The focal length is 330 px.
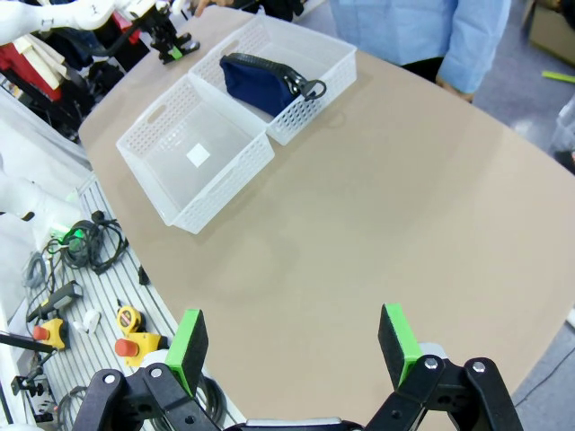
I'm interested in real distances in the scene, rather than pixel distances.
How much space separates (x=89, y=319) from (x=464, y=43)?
3.346 ft

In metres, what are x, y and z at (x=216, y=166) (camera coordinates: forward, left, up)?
(0.582, 0.129, 0.101)

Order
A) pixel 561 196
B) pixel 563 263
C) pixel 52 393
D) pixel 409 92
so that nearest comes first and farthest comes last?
pixel 563 263
pixel 561 196
pixel 409 92
pixel 52 393

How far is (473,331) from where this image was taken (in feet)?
1.141

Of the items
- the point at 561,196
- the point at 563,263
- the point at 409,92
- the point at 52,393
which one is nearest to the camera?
the point at 563,263

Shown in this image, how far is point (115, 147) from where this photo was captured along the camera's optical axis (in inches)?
28.87

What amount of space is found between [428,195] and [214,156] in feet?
1.254

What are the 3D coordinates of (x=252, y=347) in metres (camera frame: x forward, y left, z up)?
(0.436, 0.049, -0.176)

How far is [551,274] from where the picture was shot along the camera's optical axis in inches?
13.09

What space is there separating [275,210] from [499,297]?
0.351 metres

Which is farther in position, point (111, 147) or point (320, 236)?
point (111, 147)

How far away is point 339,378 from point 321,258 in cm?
16.7

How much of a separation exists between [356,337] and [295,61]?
1.777 feet

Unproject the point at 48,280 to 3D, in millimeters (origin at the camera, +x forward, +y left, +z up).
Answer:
(816, 745, -184)

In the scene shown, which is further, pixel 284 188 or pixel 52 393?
pixel 52 393

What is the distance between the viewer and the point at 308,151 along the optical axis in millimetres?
530

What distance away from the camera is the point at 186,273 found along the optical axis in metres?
0.519

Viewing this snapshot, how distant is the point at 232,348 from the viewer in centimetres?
44.4

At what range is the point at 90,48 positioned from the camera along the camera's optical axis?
1418 millimetres

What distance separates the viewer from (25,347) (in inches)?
21.66

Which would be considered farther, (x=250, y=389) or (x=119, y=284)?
(x=119, y=284)

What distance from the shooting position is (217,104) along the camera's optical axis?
1.974 ft

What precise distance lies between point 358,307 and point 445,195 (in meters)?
0.200
